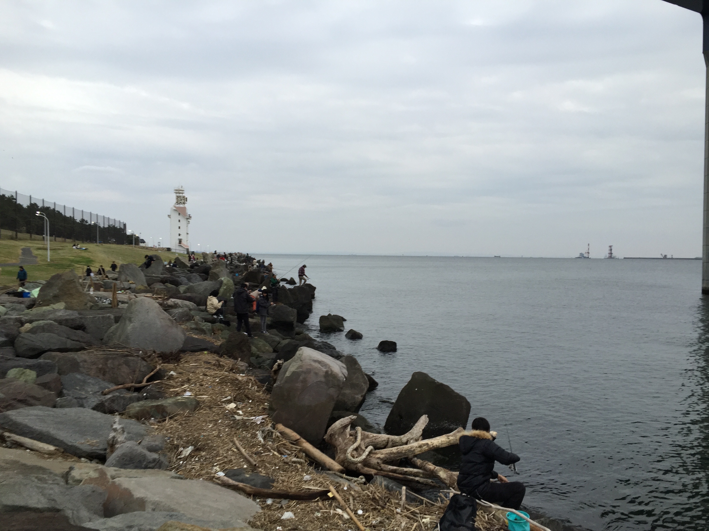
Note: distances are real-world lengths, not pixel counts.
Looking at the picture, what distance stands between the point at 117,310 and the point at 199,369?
682 cm

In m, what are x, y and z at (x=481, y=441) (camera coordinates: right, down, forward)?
(1.68, 2.32, 6.56)

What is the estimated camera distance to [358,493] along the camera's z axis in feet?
23.6

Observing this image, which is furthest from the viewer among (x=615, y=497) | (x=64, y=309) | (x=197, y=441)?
(x=64, y=309)

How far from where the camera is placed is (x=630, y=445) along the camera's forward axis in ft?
42.3

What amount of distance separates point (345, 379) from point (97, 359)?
543cm

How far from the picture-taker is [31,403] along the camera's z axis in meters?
7.92

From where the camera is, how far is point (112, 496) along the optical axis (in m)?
5.34

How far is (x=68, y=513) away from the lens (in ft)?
15.0

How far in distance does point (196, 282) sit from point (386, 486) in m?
29.4

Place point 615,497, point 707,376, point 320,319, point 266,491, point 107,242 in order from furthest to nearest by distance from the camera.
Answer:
point 107,242, point 320,319, point 707,376, point 615,497, point 266,491

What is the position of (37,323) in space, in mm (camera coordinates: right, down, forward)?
(-7741, 1422, 12102)

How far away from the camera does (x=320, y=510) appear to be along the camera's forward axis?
21.4 feet

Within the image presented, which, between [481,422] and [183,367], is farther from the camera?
[183,367]

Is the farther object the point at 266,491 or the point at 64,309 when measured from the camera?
the point at 64,309

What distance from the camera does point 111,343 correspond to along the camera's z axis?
1183 centimetres

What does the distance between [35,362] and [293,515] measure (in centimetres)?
650

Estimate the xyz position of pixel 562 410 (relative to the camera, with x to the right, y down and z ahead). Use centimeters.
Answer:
(658, 459, 1570)

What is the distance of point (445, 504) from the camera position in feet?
24.1

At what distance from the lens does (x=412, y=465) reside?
10.2m

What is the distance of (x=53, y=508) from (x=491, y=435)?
5.09 meters

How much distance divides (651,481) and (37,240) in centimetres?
5489

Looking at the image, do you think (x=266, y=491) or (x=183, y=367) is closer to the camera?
(x=266, y=491)
